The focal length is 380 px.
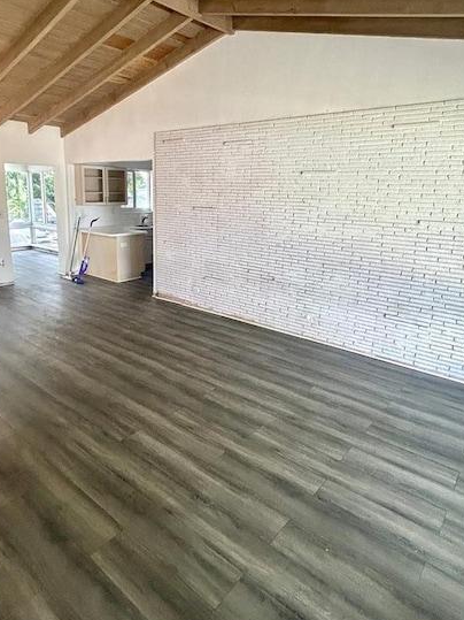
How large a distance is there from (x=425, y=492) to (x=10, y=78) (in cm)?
656

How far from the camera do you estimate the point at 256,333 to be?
4977mm

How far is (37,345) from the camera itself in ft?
14.4

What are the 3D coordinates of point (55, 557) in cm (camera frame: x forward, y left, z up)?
(203, 87, -119)

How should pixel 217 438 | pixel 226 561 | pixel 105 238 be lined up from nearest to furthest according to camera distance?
1. pixel 226 561
2. pixel 217 438
3. pixel 105 238

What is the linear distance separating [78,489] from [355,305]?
3.20 meters

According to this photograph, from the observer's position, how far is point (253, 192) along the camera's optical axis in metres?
4.81

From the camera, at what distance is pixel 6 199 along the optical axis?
263 inches

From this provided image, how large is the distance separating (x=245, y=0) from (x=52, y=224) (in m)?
9.22

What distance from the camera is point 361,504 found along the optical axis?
8.03 feet

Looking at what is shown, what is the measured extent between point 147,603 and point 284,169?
4.11 m

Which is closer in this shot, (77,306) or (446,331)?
(446,331)

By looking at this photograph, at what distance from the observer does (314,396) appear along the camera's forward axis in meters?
3.57

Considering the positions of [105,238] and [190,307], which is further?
[105,238]

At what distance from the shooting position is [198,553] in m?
2.09

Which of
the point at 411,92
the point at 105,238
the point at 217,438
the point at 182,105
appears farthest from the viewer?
the point at 105,238

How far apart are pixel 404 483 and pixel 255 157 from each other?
12.3 ft

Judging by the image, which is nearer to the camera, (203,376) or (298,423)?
(298,423)

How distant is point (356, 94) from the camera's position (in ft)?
12.5

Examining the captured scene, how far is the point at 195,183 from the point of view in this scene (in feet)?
17.4

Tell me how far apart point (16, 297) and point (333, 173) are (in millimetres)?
5333

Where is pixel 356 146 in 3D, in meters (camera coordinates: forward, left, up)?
(3.93, -1.33, 1.77)

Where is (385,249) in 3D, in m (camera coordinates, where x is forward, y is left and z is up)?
(4.00, -1.60, 0.68)
